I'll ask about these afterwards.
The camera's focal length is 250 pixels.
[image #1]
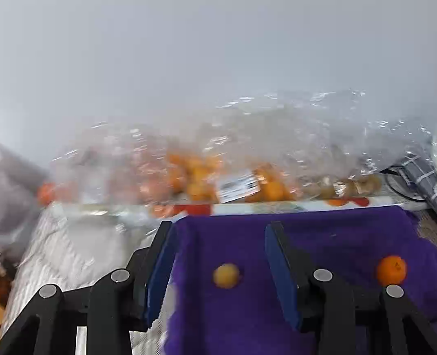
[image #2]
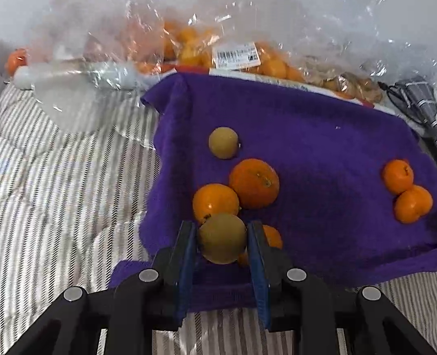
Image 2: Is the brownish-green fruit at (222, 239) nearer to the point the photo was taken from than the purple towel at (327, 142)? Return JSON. {"estimate": true}
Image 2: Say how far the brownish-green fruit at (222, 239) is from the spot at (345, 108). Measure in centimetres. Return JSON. {"estimate_cm": 25.7}
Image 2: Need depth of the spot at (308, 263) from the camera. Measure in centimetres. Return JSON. {"estimate_cm": 18.9}
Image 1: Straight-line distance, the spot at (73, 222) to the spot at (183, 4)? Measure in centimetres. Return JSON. {"estimate_cm": 35.4}
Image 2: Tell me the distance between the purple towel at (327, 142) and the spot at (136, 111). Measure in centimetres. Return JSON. {"estimate_cm": 21.8}
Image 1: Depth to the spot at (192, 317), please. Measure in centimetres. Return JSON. {"estimate_cm": 22.0}
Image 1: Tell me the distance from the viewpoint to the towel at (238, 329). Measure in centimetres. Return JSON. {"estimate_cm": 22.8}
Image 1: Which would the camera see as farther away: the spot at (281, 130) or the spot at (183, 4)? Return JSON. {"estimate": "spot at (281, 130)"}
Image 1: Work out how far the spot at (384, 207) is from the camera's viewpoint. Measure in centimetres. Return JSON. {"estimate_cm": 31.9}
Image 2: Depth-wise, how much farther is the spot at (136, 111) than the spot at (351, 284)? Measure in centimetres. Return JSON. {"estimate_cm": 9.3}
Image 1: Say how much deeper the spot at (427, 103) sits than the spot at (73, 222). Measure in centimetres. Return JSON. {"estimate_cm": 9.4}
